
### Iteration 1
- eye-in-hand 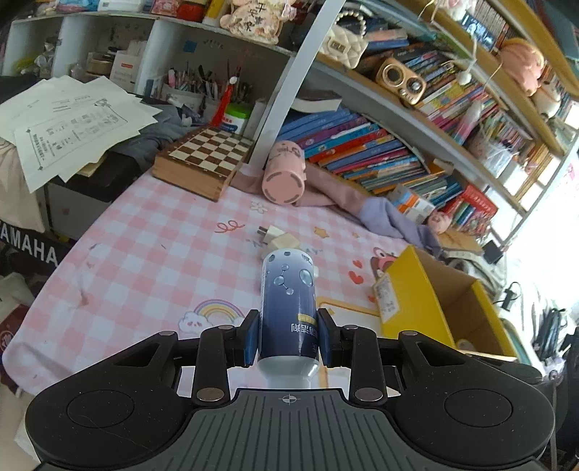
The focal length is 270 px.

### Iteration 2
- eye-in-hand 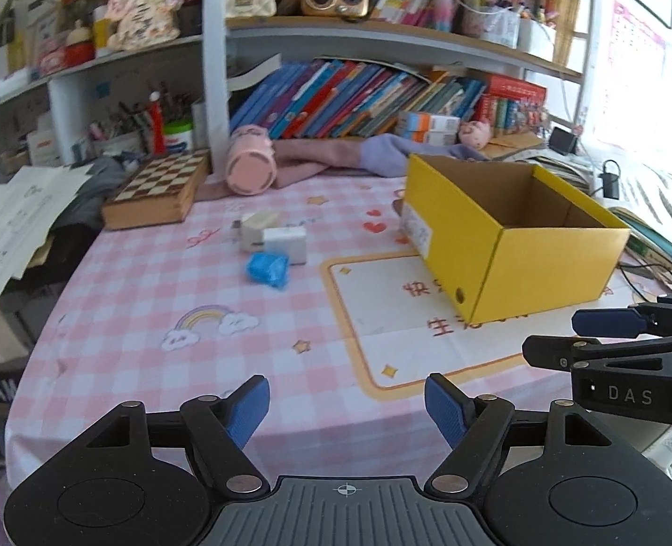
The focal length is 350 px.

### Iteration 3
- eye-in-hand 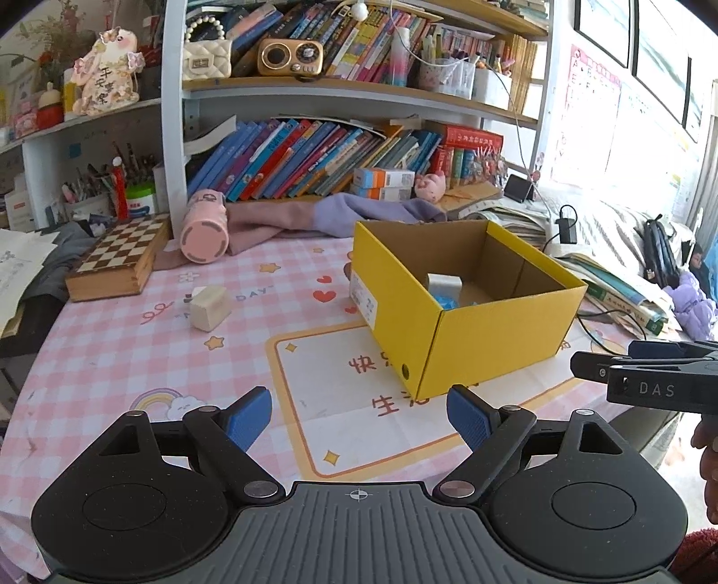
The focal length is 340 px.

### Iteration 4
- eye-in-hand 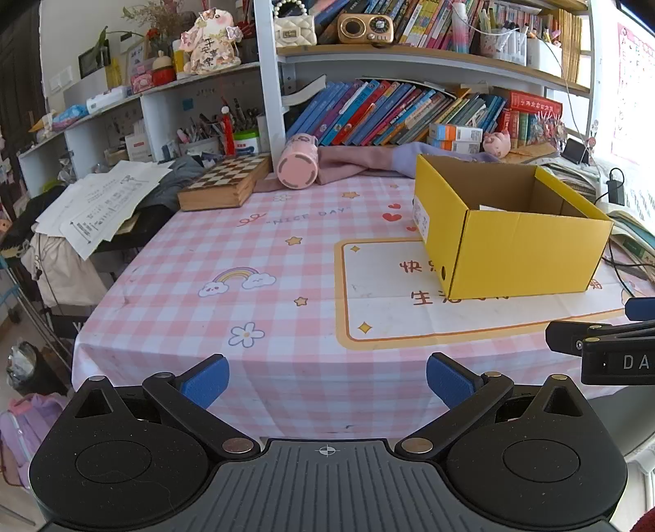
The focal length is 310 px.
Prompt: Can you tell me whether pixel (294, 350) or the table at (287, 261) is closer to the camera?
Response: Of pixel (294, 350) and the table at (287, 261), nearest the camera position is pixel (294, 350).

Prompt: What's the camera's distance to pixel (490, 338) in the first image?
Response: Pixel (490, 338) in the first image has a depth from the camera of 16.2 inches.

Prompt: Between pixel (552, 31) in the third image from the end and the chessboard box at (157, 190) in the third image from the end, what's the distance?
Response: Straight-line distance, pixel (552, 31) in the third image from the end to the chessboard box at (157, 190) in the third image from the end: 37.6 inches.

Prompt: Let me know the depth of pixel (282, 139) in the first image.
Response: The depth of pixel (282, 139) in the first image is 27.6 inches.

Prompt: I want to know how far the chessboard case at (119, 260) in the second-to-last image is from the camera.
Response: The camera is separated from the chessboard case at (119, 260) in the second-to-last image by 17.2 inches.

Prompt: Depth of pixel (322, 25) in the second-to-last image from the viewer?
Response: Seen from the camera, pixel (322, 25) in the second-to-last image lies at a depth of 21.3 inches.

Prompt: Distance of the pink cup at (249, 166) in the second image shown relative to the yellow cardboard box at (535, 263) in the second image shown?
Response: Measured point to point, the yellow cardboard box at (535, 263) in the second image shown and the pink cup at (249, 166) in the second image shown are 17.8 inches apart.

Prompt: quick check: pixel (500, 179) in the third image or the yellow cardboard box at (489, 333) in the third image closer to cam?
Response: Comparing pixel (500, 179) in the third image with the yellow cardboard box at (489, 333) in the third image, the nearer to the camera is the yellow cardboard box at (489, 333) in the third image.

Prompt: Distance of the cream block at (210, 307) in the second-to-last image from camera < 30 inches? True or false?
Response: true

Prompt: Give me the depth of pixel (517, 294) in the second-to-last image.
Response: Pixel (517, 294) in the second-to-last image is at a depth of 18.7 inches.

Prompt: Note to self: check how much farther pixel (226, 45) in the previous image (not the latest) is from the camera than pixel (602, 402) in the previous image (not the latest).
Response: Taking pixel (602, 402) in the previous image (not the latest) as the reference, pixel (226, 45) in the previous image (not the latest) is farther away by 3.8 inches.

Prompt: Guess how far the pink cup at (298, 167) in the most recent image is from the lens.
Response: The pink cup at (298, 167) in the most recent image lies at roughly 23.6 inches from the camera.

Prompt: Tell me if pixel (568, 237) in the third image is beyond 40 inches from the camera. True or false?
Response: false

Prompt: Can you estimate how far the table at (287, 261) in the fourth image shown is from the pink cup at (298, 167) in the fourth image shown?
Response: The distance from the pink cup at (298, 167) in the fourth image shown to the table at (287, 261) in the fourth image shown is 10.7 inches.

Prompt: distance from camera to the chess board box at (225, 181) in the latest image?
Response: The camera's distance to the chess board box at (225, 181) in the latest image comes out to 22.9 inches.

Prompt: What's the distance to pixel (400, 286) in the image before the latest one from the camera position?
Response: In camera coordinates, pixel (400, 286) in the image before the latest one has a depth of 13.3 inches.

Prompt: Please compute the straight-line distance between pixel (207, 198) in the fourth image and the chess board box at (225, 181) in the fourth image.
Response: The segment joining pixel (207, 198) in the fourth image and the chess board box at (225, 181) in the fourth image has a length of 2.0 inches.

